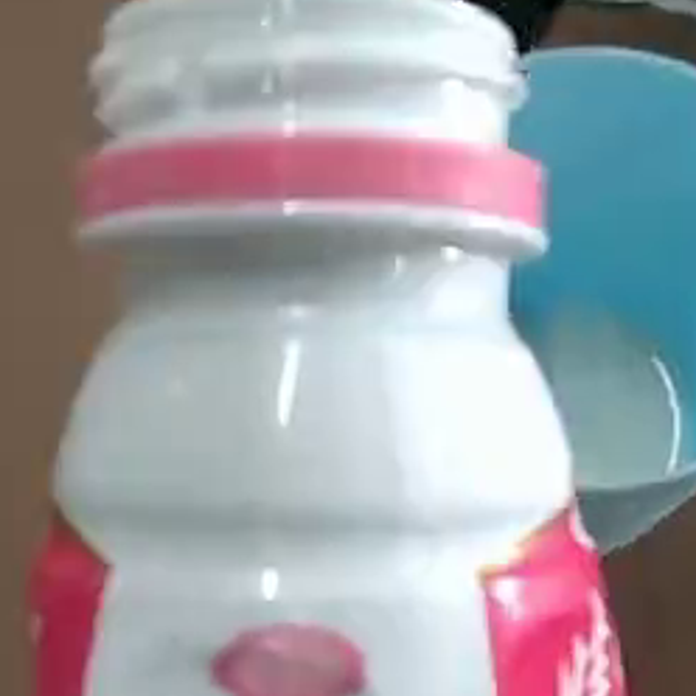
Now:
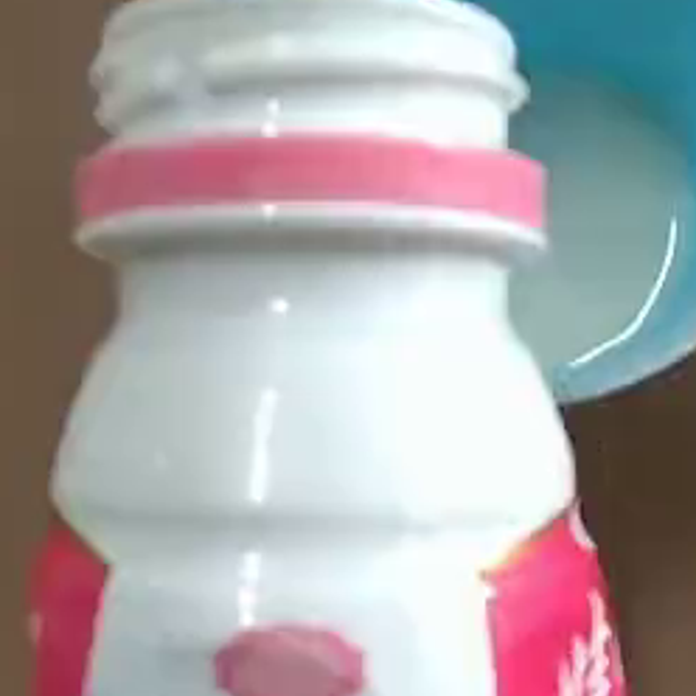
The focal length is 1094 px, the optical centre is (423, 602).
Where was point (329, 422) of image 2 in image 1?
moved
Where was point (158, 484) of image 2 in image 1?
moved
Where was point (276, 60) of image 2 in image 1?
moved
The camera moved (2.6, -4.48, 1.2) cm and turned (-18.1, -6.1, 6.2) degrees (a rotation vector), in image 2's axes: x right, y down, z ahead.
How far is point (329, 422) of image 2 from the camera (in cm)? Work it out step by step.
Same point in image 1: it moved, so can't triangulate
Depth ≈ 8.7 cm
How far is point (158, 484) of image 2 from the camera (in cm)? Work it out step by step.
Same point in image 1: it moved, so can't triangulate
Depth ≈ 8.7 cm
